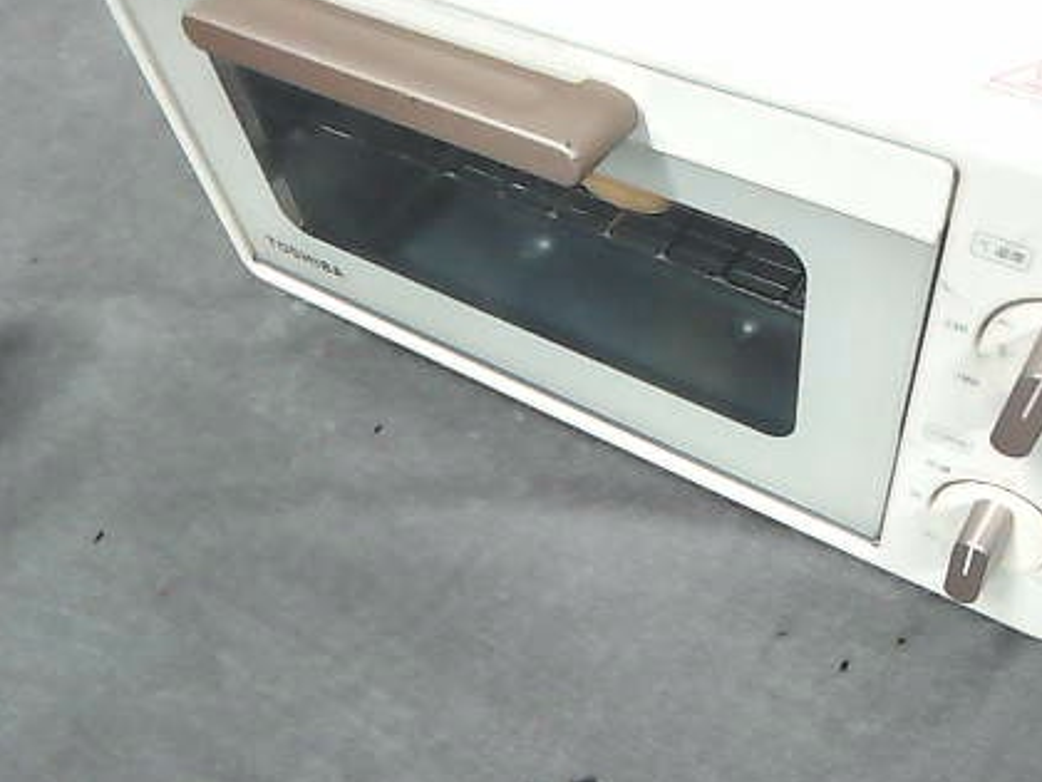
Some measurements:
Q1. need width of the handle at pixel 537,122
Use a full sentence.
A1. A gripper closing on the handle at pixel 537,122 needs an opening of about 2.5cm.

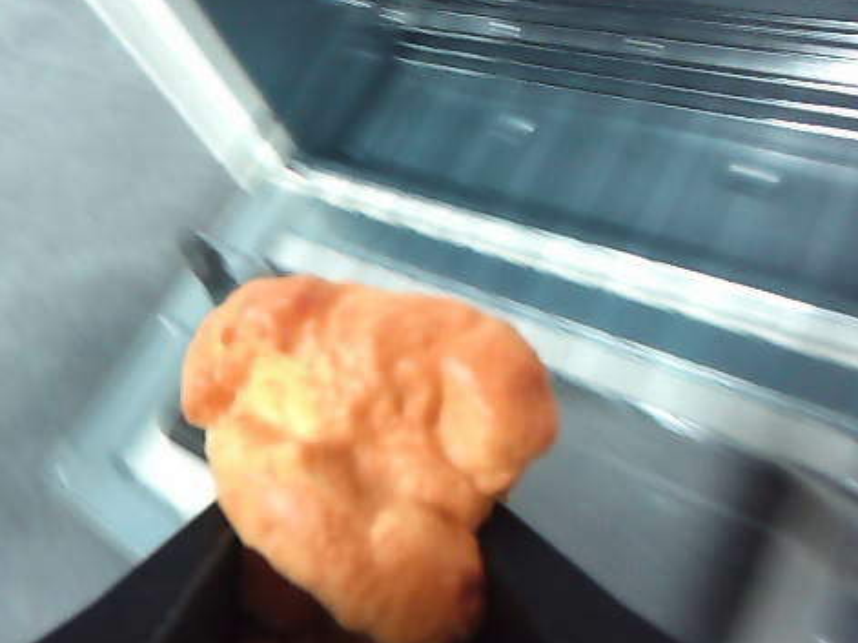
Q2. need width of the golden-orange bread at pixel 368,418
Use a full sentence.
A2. A gripper closing on the golden-orange bread at pixel 368,418 needs an opening of about 4.2cm.

